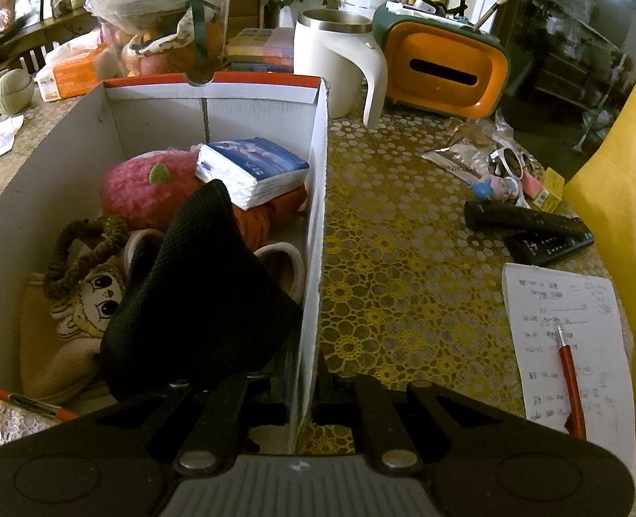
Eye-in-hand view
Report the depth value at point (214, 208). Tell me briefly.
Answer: Relative to the camera, point (214, 208) sits at a depth of 15.5 centimetres.
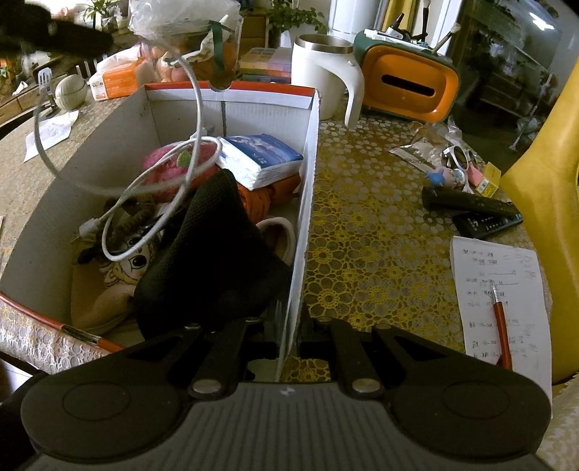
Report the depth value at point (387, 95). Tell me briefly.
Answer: Relative to the camera, point (387, 95) sits at a depth of 39.1 centimetres.
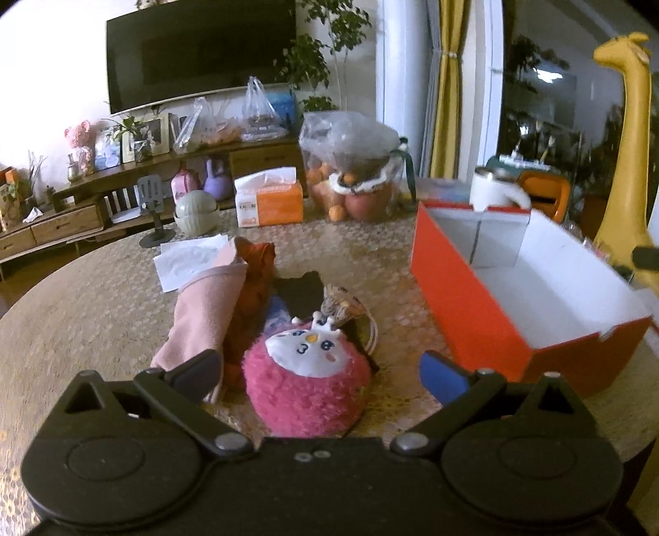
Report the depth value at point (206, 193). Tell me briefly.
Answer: Relative to the camera, point (206, 193) sits at a depth of 54.6 centimetres.
